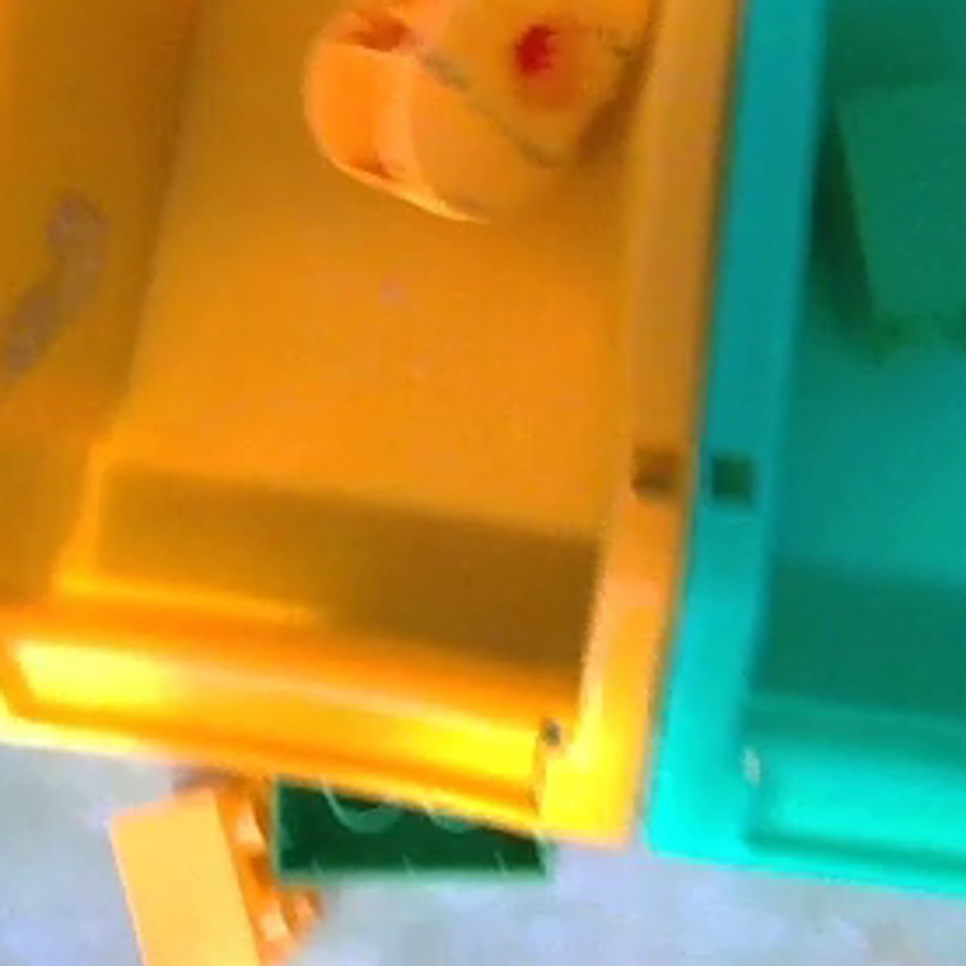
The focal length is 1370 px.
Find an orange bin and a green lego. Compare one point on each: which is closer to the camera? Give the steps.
Orange bin: at (236, 463), depth ≈ 26.5 cm
Green lego: at (330, 834), depth ≈ 23.5 cm
Depths: 23.5 < 26.5
Answer: green lego
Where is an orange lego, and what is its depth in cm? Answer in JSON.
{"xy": [215, 922], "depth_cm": 22.4}
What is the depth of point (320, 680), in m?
0.214
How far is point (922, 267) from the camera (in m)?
0.227
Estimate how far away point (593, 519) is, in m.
0.256
